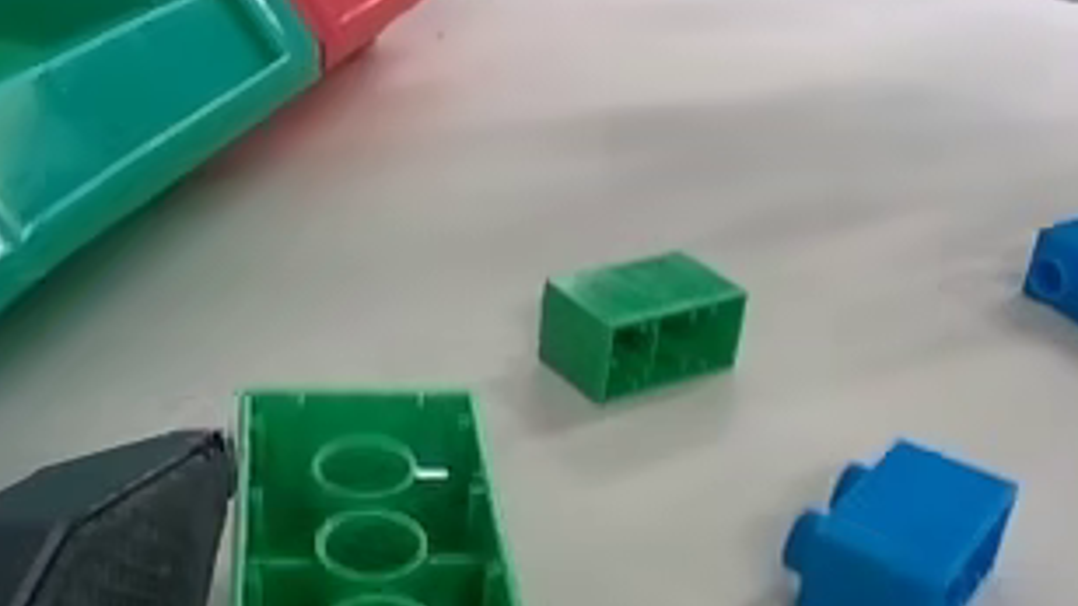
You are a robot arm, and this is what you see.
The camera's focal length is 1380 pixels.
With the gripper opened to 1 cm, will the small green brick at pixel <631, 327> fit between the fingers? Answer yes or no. No.
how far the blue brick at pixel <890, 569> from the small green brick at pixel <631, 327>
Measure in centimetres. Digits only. 7.6
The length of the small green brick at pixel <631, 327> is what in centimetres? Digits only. 3.9
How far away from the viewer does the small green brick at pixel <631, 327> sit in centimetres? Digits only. 24.5
